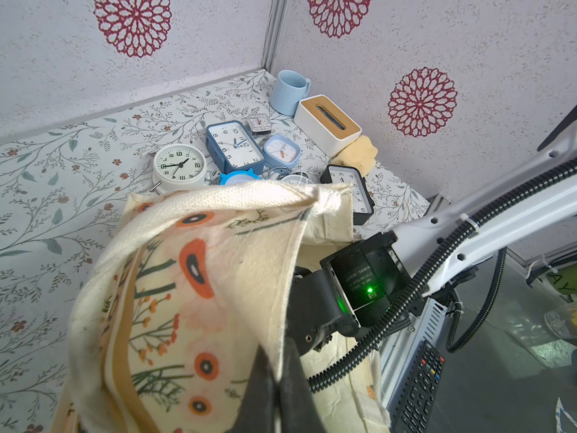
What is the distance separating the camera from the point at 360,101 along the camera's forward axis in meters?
0.770

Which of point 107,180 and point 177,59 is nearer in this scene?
point 107,180

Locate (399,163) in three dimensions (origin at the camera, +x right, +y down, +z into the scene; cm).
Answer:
(35.5, -16.1, 78.9)

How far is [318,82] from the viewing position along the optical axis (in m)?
0.824

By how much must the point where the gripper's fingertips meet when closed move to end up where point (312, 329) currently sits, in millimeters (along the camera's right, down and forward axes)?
(19, 23, 72)

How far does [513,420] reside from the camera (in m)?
0.456

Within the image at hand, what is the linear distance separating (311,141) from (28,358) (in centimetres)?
68.0

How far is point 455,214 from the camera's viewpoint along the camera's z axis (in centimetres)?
21.4

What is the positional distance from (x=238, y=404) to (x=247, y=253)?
0.185ft

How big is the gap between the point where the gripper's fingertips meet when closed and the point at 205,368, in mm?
36

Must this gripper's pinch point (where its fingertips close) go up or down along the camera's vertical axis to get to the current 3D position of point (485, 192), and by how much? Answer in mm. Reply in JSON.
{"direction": "up", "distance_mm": 69}

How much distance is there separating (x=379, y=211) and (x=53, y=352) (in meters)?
0.654

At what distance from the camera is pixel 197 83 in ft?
2.301

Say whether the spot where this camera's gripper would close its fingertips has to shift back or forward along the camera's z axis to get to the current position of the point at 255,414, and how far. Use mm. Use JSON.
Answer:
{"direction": "back", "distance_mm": 34}

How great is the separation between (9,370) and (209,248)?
390 mm

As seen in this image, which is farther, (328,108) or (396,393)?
(328,108)

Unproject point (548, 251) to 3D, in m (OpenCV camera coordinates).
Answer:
(0.679, 0.086, 0.657)

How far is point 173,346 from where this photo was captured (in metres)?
0.109

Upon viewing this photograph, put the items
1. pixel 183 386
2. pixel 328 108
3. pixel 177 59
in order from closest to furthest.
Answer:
pixel 183 386 < pixel 177 59 < pixel 328 108

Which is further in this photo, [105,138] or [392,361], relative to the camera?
[105,138]

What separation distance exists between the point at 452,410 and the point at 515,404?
150 millimetres

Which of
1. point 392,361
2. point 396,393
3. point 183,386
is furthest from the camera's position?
point 392,361

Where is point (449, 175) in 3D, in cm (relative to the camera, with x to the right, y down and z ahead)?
(46.7, -11.2, 71.8)

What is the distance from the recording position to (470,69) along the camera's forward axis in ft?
1.889

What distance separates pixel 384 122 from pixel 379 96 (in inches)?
2.98

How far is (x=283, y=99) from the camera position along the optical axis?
2.326ft

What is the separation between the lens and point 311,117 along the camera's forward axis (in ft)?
2.264
